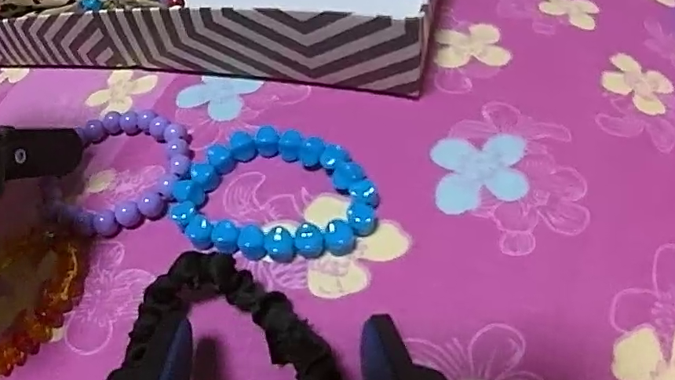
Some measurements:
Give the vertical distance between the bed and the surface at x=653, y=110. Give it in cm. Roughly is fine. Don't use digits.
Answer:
Zero centimetres
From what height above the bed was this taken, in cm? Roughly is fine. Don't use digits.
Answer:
Thirteen centimetres
